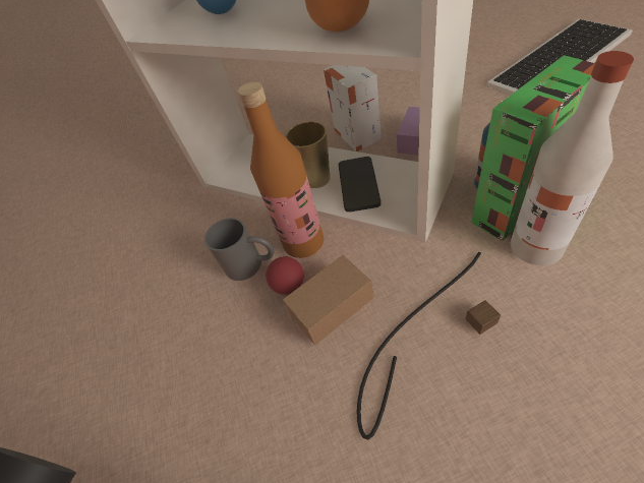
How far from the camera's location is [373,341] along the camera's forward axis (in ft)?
1.812

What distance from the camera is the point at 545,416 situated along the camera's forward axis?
17.92 inches

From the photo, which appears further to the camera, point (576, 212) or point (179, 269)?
point (179, 269)

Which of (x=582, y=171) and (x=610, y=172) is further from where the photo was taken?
(x=610, y=172)

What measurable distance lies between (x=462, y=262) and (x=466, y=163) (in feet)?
0.784

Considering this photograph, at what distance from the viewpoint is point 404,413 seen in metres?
0.485

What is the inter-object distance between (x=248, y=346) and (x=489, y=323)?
350 mm

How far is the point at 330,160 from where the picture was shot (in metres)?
0.800

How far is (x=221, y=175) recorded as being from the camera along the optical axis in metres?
0.834

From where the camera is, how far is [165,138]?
3.270 ft

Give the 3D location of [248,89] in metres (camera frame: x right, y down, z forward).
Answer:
(-0.089, -0.183, 0.462)

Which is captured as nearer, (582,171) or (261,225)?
(582,171)

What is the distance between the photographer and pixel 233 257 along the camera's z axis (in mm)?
615

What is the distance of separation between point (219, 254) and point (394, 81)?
660 millimetres

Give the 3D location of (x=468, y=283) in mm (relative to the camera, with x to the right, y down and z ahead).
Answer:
(224, 64, 583)

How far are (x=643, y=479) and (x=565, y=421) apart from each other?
0.082 metres

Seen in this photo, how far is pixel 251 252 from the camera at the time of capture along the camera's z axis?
0.640 meters

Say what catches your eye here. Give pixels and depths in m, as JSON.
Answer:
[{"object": "block", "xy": [482, 316], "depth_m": 0.518}, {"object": "cup", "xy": [313, 152], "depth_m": 0.676}, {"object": "bottle", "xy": [281, 178], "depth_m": 0.528}]
